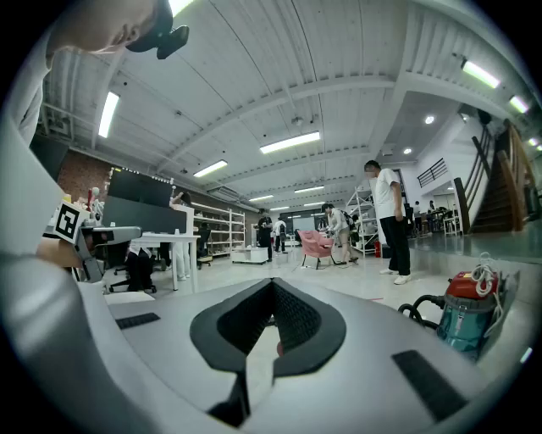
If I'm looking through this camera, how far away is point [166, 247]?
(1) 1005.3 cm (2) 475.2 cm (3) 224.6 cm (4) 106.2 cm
3
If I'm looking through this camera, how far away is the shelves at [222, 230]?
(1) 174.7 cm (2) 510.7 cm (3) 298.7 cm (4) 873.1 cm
2
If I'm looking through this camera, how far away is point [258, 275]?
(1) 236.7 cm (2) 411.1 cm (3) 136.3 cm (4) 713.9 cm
1
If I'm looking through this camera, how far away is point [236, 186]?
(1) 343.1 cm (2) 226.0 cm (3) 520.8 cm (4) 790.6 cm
3
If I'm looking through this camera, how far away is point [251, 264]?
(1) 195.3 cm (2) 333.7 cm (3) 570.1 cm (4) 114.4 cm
2
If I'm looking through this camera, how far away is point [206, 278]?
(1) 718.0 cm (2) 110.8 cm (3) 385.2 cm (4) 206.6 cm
4
